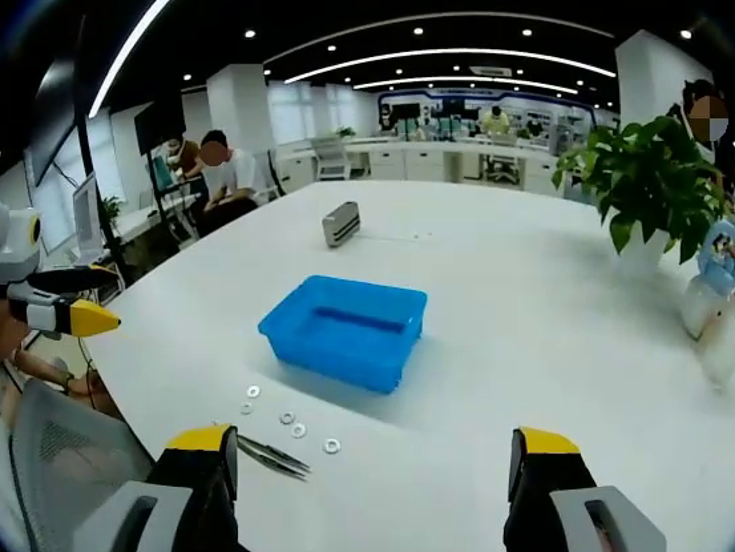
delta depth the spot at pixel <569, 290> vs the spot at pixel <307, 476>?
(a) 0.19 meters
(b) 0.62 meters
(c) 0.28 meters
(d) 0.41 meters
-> a
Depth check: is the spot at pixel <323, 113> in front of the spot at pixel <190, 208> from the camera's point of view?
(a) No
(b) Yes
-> a
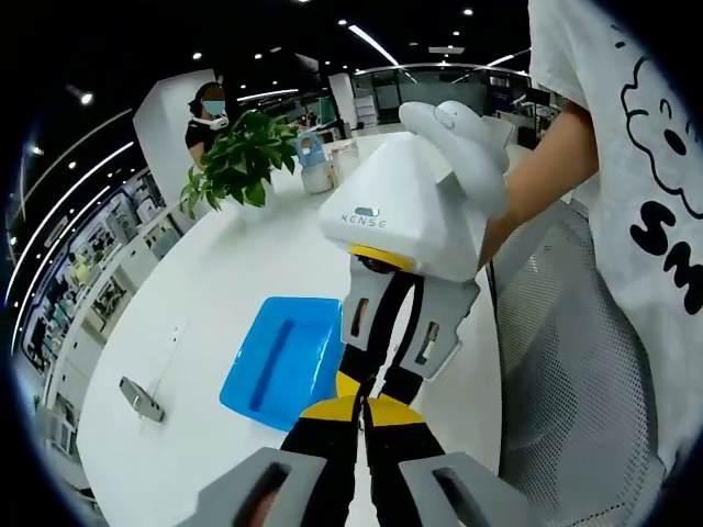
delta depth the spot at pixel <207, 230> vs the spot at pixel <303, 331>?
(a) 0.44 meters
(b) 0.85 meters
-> a
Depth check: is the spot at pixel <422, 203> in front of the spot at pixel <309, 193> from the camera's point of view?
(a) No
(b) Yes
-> b
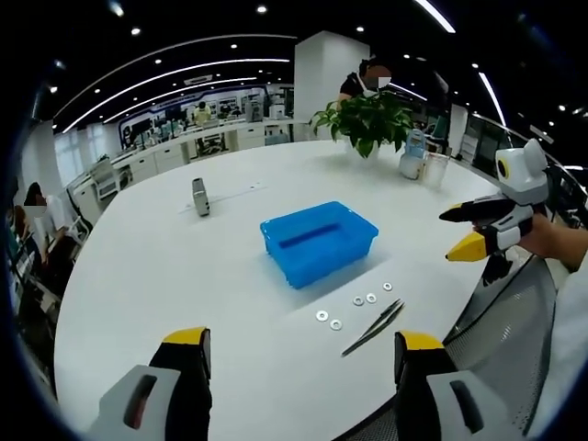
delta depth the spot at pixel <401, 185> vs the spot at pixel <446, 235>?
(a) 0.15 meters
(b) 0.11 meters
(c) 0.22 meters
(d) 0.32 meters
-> c
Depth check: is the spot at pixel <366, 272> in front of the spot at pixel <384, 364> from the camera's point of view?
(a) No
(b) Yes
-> a
